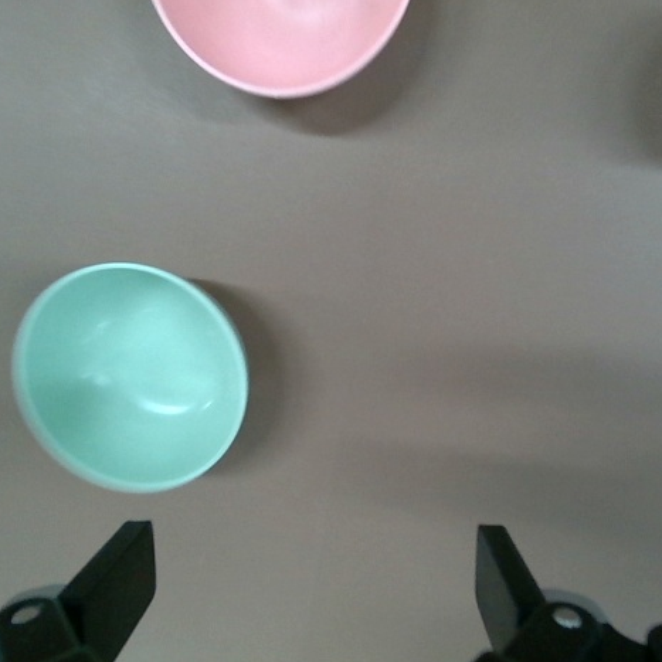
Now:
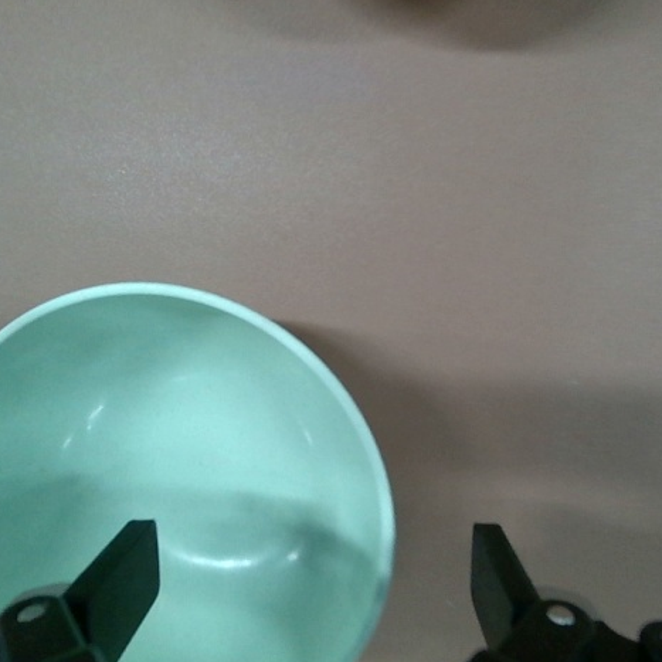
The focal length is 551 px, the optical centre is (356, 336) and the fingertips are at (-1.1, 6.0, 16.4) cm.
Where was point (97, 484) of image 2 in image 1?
[101, 366]
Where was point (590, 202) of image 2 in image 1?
[377, 222]
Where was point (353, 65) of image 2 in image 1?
[247, 140]
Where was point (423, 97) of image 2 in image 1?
[285, 159]
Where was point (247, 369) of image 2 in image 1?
[184, 307]
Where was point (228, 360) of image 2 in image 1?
[174, 301]
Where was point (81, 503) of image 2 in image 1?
[92, 376]
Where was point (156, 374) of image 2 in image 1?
[134, 308]
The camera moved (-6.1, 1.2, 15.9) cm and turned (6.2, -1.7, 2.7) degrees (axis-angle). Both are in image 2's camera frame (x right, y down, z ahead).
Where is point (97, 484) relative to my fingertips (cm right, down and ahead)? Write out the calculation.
Match in image 1: (101, 366)
Lens distortion: small
Without the rotation = (101, 366) rotated by (-6.2, 1.7, -2.7) degrees = (121, 437)
Parallax in y = 437 - 484 = -47 px
Pixels from centre = 437 - 336 = 101 px
Depth = (focal length * move down - pixels from centre * move ahead) / parallax = (551 * 1.2 - 101 * 15.9) / (-47) = (661.2 - 1605.9) / (-47) = -944.7 / (-47) = 20.1 cm
Right of the camera = (x - centre x) * depth / focal length = (97 - 356) * 20.1 / 551 = -9.4 cm
Down from the camera = (y - centre y) * depth / focal length = (484 - 336) * 20.1 / 551 = 5.4 cm
From the fingertips = (right, down, depth) - fingertips = (-9.4, 5.4, 20.1) - (-1.1, 6.0, 16.4) = (-8.3, -0.6, 3.7) cm
Would the fingertips close on that exact spot? no
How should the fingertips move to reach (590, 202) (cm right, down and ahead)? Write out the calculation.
Match in image 1: (377, 222)
Lens distortion: small
Without the rotation = (377, 222) rotated by (-6.2, 1.7, -2.7) degrees = (389, 282)
Parallax in x = 389 - 590 = -201 px
Pixels from centre = 389 - 356 = 33 px
Depth = (focal length * move right - pixels from centre * move ahead) / parallax = (551 * (-6.1) - 33 * 15.9) / (-201) = (-3361.1 - 524.7) / (-201) = -3885.8 / (-201) = 19.3 cm
Right of the camera = (x - centre x) * depth / focal length = (590 - 356) * 19.3 / 551 = 8.2 cm
Down from the camera = (y - centre y) * depth / focal length = (202 - 336) * 19.3 / 551 = -4.7 cm
From the fingertips = (right, down, depth) - fingertips = (8.2, -4.7, 19.3) - (-1.1, 6.0, 16.4) = (9.3, -10.7, 2.9) cm
Would the fingertips close on that exact spot? no
